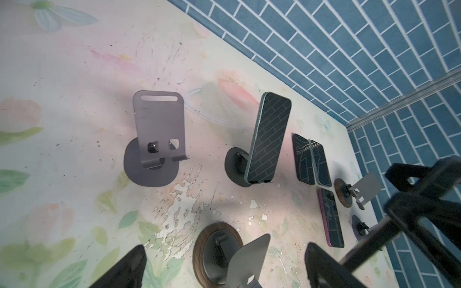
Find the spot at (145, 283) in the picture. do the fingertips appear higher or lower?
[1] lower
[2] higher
2
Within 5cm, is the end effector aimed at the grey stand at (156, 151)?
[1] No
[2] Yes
1
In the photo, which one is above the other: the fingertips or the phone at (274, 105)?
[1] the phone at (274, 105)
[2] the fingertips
1
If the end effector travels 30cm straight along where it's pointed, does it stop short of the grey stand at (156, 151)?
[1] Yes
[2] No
2
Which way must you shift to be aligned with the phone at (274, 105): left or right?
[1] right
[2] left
1
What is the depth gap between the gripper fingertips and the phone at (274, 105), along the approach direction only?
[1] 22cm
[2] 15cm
1
